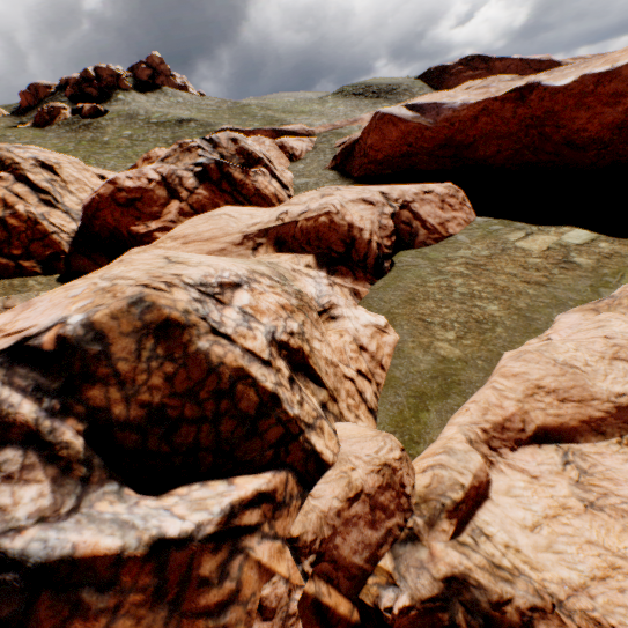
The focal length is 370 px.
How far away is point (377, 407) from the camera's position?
12.9m

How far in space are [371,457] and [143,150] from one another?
5153 centimetres

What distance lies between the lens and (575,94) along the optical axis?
82.2 feet

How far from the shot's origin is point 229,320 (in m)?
8.61

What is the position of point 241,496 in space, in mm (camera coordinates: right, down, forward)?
(-1338, 3306, 6916)

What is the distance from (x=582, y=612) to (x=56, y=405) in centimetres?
1011

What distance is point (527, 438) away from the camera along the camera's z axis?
9.98 m

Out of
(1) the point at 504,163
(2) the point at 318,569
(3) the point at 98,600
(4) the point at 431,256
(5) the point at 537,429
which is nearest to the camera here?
(3) the point at 98,600

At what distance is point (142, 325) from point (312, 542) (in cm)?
543

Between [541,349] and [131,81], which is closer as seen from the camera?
[541,349]

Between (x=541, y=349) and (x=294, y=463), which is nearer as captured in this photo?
(x=294, y=463)

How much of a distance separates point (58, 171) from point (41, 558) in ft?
97.9

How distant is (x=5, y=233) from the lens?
21.9 m

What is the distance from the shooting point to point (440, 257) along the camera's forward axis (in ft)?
69.1

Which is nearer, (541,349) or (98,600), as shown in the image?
(98,600)

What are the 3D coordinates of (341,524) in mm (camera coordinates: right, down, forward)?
(540, 4175, 7691)

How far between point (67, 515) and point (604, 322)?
1585 centimetres

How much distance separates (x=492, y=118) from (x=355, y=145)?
459 inches

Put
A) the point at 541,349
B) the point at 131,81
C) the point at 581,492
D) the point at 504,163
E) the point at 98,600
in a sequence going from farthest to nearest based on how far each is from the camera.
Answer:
the point at 131,81
the point at 504,163
the point at 541,349
the point at 581,492
the point at 98,600

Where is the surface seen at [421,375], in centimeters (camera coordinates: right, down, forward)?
(395, 222, 1399)

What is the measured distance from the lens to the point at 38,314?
8.07 m

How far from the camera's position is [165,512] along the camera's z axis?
21.4 feet

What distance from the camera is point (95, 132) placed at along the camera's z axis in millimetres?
52885
